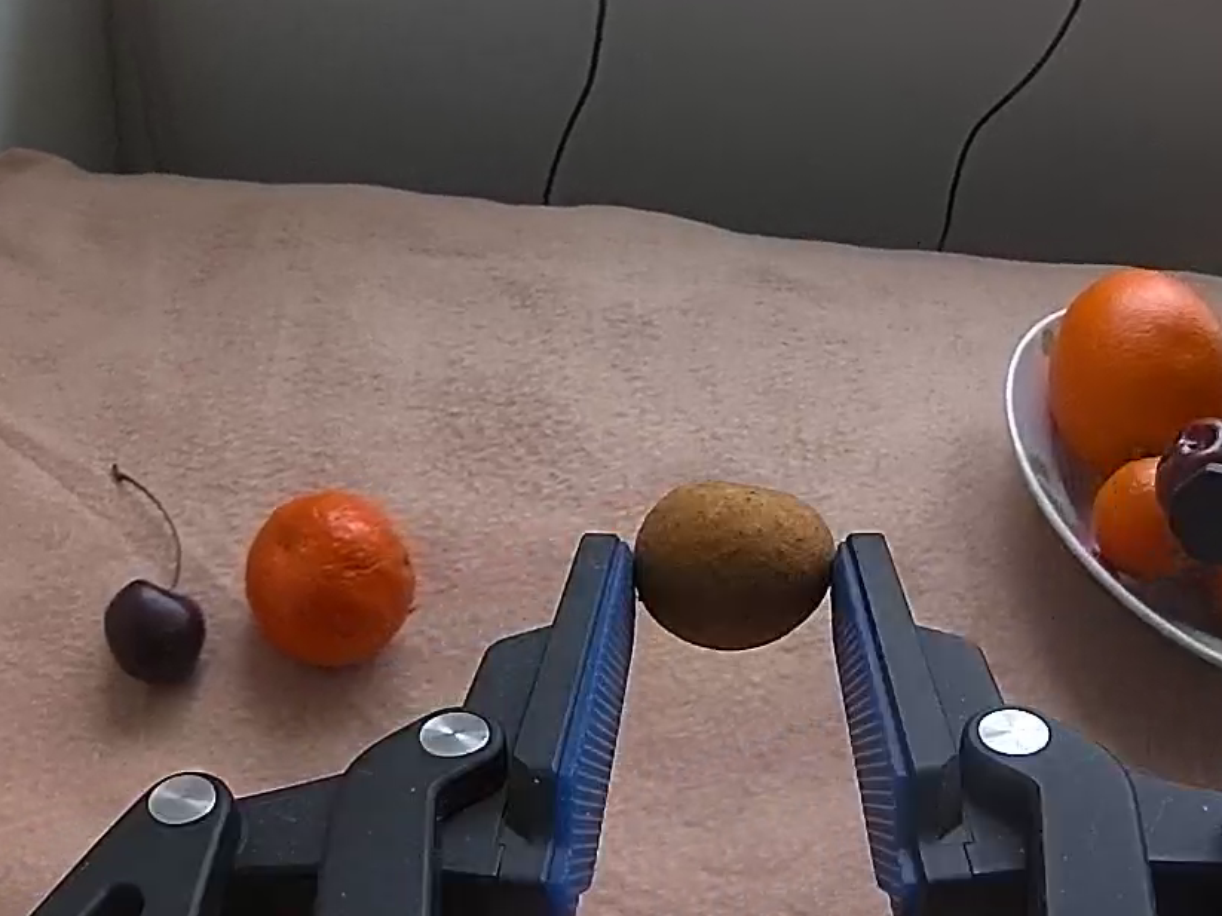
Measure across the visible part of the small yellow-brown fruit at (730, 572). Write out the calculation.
Actual size ≈ 2.3 cm
Opposite edges: (719, 648), (743, 485)
Size in pixels = √((743 - 719)² + (648 - 485)²) = 165 px
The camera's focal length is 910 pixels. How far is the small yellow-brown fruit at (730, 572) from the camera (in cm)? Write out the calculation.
Distance = focal length × actual size / size in pixels = 910 × 2.3 / 165 = 12.7 cm
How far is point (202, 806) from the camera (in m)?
0.063
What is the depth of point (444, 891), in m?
0.064
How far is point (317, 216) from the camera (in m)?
0.314
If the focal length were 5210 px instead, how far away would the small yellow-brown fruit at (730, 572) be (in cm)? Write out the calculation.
Distance = focal length × actual size / size in pixels = 5210 × 2.3 / 165 = 72.6 cm
